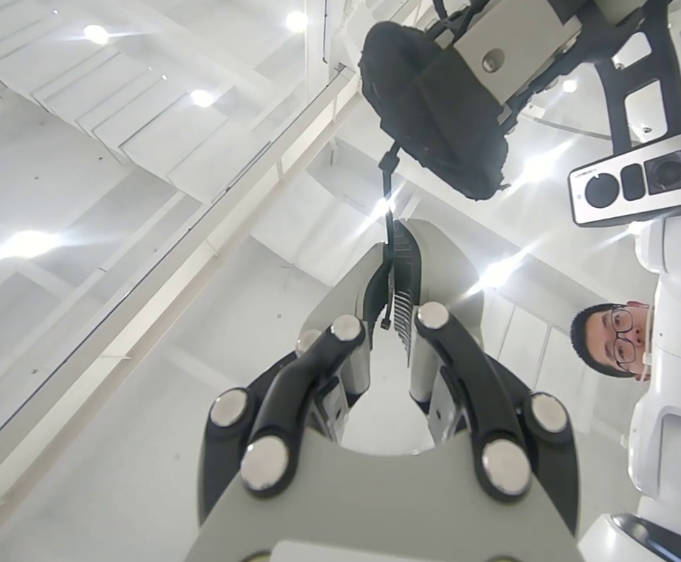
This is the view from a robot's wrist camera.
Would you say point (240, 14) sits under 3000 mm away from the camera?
No.
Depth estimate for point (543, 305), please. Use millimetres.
5216 mm.
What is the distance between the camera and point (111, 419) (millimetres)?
4523 mm.
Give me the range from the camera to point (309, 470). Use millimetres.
63 mm.
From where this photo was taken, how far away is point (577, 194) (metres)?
0.151 m.
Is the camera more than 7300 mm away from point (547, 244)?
No.
